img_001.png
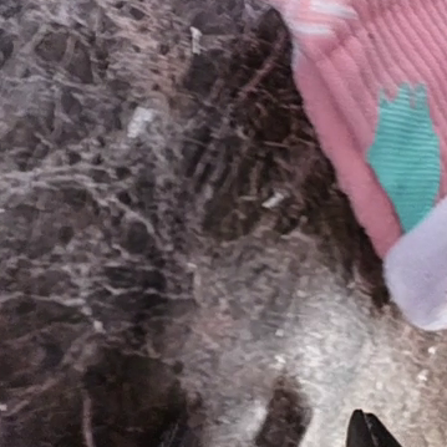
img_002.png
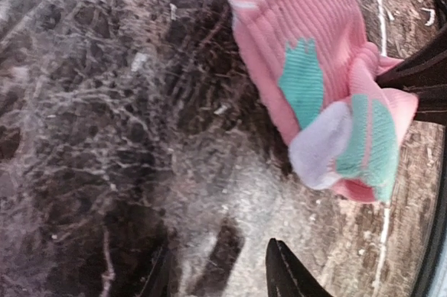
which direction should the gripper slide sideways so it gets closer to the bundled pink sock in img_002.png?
Right
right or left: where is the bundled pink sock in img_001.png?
Right
